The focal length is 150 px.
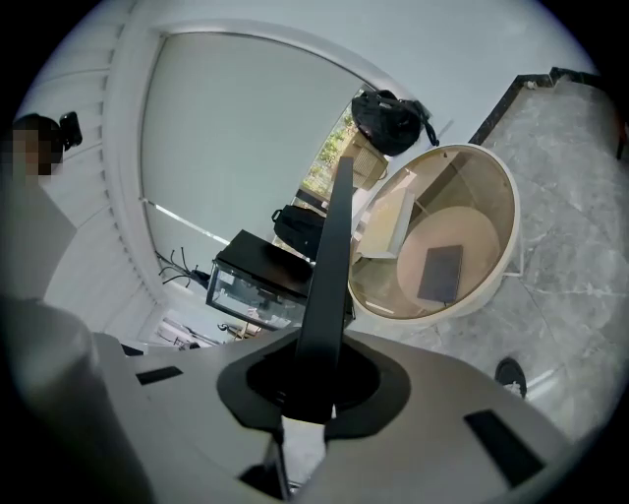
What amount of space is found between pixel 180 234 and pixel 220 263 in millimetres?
1328

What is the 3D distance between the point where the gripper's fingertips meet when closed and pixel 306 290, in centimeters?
98.0

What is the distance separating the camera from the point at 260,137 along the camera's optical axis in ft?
2.925

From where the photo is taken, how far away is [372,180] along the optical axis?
874mm

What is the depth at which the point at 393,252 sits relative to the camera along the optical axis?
1.253ft

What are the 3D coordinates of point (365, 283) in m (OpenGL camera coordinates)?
(0.181, -0.117, -0.555)

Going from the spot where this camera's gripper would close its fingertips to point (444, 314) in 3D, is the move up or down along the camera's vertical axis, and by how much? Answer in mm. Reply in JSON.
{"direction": "down", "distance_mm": 59}

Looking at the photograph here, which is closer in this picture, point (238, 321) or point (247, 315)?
point (247, 315)

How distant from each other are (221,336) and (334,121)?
445.0cm

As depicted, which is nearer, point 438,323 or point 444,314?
point 444,314

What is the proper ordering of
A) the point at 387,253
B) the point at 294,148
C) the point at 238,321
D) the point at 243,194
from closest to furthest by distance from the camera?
1. the point at 387,253
2. the point at 294,148
3. the point at 243,194
4. the point at 238,321

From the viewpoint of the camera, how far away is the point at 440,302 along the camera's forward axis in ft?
1.408

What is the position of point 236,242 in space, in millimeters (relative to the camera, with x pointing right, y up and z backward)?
(-603, 75, -1018)

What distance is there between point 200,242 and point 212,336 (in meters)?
3.087

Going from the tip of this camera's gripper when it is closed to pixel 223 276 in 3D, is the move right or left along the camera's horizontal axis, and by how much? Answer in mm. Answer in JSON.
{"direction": "left", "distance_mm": 604}

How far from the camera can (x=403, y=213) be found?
1.288ft

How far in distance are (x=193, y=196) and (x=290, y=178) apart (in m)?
1.054

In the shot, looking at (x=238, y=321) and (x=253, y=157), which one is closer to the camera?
(x=253, y=157)

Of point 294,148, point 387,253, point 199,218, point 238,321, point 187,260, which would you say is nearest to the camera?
point 387,253

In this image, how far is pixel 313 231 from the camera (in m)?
1.120

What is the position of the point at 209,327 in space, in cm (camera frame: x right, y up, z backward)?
(-256.0, -176.2, -285.2)

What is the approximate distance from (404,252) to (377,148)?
0.640 m

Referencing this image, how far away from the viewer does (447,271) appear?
0.446 m

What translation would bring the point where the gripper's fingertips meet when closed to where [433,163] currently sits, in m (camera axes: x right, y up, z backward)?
(0.439, 0.385, -0.318)

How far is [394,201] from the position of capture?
17.57 inches

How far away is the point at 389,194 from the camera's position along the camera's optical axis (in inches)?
19.42

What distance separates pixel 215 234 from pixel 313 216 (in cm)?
115.9
